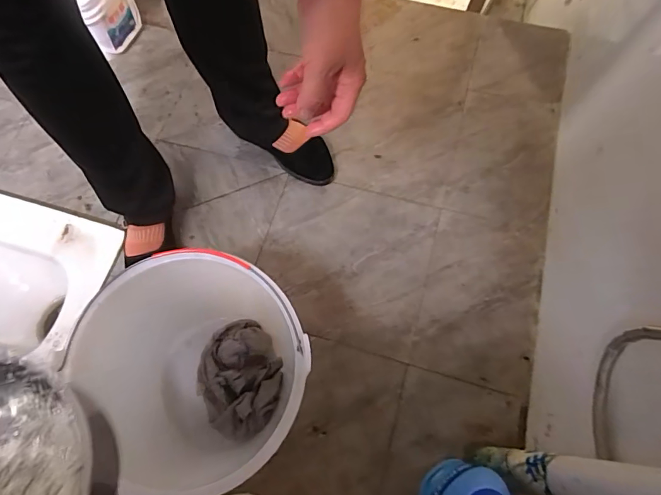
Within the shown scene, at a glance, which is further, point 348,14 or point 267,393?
point 267,393

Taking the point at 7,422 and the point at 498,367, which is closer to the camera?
the point at 7,422

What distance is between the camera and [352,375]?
0.699 m

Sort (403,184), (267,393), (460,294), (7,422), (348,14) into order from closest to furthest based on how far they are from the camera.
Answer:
(7,422), (348,14), (267,393), (460,294), (403,184)

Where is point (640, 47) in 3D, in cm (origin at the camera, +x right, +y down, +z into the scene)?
(62.4, -40.6, 90.1)

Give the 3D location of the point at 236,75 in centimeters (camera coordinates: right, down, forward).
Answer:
(-14.3, -26.1, 62.9)

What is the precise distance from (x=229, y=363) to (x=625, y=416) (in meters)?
0.504

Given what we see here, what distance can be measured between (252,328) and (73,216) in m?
0.456

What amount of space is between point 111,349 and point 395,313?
0.473m

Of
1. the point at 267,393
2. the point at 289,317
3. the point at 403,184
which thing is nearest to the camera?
the point at 289,317

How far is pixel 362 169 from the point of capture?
33.66 inches

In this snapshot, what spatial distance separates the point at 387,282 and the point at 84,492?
1.879 ft

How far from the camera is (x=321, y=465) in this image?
25.70 inches

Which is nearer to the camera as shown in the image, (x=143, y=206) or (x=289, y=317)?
(x=289, y=317)

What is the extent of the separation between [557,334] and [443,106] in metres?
0.524

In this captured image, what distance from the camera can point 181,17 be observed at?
58.8cm

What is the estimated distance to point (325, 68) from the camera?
1.259ft

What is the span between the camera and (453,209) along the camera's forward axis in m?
0.845

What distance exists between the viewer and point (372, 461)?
25.43 inches

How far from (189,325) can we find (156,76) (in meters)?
0.594

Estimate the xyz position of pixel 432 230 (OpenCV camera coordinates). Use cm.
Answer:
(19.1, -3.3, 81.4)

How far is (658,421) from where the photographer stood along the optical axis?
43.4 cm

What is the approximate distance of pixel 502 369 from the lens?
708 mm
